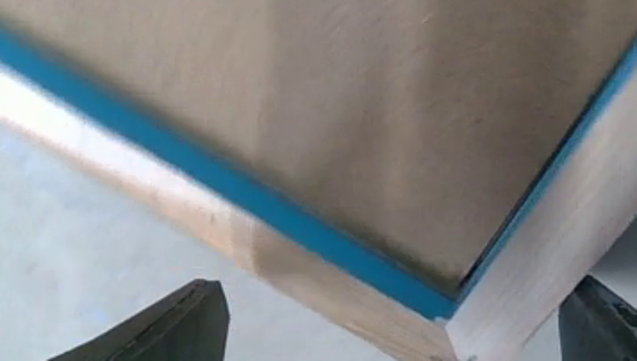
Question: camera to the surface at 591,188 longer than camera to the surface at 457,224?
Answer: No

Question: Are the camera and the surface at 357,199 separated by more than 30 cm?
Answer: No

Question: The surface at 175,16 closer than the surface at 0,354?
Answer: Yes

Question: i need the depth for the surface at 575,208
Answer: About 13.3 cm

